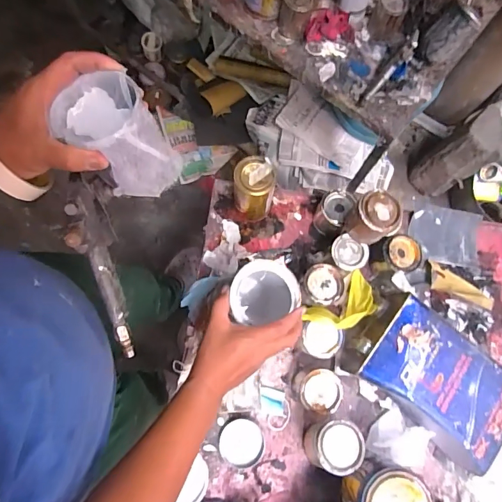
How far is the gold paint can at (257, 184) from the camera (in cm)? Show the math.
Opposite edges: (254, 155), (254, 221)
Actual span ≈ 12.1 cm
Span in the image = 221 − 155 = 66 px
Focal length ≈ 400 px
Distance = focal length × actual span / span in the image = 400 × 12.1 / 66 = 73.3 cm
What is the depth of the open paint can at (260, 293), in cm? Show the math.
Opposite edges: (229, 293), (301, 293)
Actual span ≈ 11.2 cm
Span in the image = 301 − 229 = 72 px
Distance = focal length × actual span / span in the image = 400 × 11.2 / 72 = 62.2 cm
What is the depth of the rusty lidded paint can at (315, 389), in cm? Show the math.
Opposite edges: (293, 388), (343, 389)
Actual span ≈ 8.6 cm
Span in the image = √((343 − 293)² + (389 − 388)²) = 50 px
Distance = focal length × actual span / span in the image = 400 × 8.6 / 50 = 68.8 cm
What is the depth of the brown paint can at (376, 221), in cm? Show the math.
Opposite edges: (345, 218), (402, 218)
Actual span ≈ 10.0 cm
Span in the image = 402 − 345 = 57 px
Distance = focal length × actual span / span in the image = 400 × 10.0 / 57 = 70.2 cm
